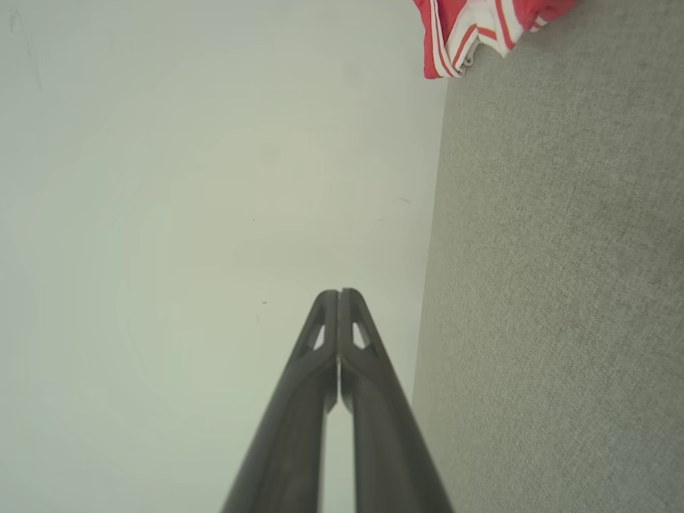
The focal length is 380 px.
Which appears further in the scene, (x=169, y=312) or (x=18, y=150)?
(x=169, y=312)

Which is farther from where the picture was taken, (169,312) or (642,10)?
(169,312)

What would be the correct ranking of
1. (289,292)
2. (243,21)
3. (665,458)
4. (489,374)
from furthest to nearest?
(289,292) > (243,21) > (489,374) > (665,458)

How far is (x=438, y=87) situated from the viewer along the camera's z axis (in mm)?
517

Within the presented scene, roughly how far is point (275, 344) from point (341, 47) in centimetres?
49.7

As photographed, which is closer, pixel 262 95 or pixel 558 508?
pixel 558 508

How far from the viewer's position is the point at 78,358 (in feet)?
2.346

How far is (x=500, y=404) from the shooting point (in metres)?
0.271

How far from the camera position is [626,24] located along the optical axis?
153 millimetres

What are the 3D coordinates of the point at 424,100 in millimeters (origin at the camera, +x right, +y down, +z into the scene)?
(115, -218, 524)

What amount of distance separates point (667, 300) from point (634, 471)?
0.078 m

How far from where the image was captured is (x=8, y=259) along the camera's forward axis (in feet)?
2.013

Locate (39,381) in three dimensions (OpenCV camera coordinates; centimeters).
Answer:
(-59.7, 24.6, 73.8)

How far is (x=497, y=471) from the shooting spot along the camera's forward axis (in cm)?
27.7

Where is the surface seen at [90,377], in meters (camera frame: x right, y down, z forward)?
(-0.492, 0.237, 0.738)

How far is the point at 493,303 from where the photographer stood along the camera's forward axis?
0.281m

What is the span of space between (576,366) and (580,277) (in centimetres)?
4.6

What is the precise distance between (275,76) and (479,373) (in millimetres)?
442

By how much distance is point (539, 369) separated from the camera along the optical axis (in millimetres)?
222

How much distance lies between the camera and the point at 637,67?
14.9cm

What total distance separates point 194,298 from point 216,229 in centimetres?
13.9

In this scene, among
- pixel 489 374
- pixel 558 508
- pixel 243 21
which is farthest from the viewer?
pixel 243 21

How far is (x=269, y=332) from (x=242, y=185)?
272mm
